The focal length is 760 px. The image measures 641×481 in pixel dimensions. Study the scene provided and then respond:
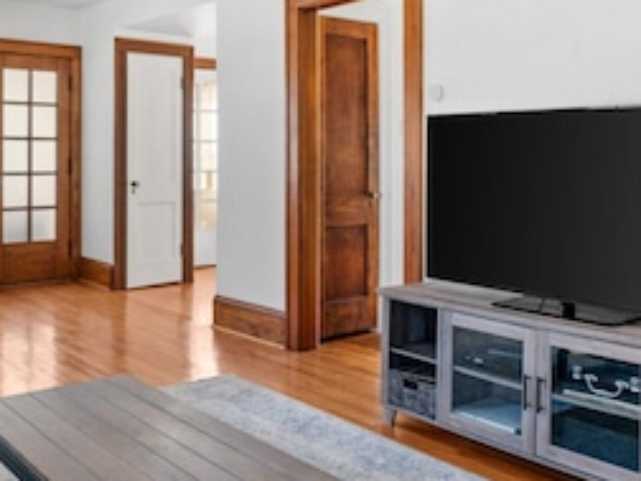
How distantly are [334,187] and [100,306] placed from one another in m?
2.16

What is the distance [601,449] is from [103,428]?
176 cm

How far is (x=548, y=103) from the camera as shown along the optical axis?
131 inches

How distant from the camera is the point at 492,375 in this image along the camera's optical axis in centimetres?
319

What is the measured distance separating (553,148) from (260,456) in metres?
1.77

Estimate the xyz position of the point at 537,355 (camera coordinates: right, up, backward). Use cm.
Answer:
(77, -40, -298)

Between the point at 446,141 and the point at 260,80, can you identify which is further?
the point at 260,80

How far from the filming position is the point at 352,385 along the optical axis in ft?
13.3

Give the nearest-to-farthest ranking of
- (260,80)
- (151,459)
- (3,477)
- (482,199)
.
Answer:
1. (151,459)
2. (3,477)
3. (482,199)
4. (260,80)

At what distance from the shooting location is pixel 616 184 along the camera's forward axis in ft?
9.51

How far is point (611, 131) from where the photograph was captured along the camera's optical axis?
9.51ft

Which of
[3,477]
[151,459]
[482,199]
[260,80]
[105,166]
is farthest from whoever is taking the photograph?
[105,166]

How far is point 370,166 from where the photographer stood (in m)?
5.07

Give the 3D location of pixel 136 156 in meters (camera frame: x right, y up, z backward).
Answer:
(-1.62, 0.74, -6.40)

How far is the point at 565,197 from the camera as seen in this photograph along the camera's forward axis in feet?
9.98

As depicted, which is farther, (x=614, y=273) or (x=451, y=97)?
(x=451, y=97)

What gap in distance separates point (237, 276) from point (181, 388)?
1.29 metres

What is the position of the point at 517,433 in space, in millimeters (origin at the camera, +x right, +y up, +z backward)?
(715, -704, -3096)

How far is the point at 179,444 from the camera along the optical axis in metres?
1.99

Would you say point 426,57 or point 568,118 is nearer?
point 568,118

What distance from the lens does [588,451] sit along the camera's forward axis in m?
2.92

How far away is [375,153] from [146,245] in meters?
2.48

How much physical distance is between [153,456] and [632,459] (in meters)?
1.70
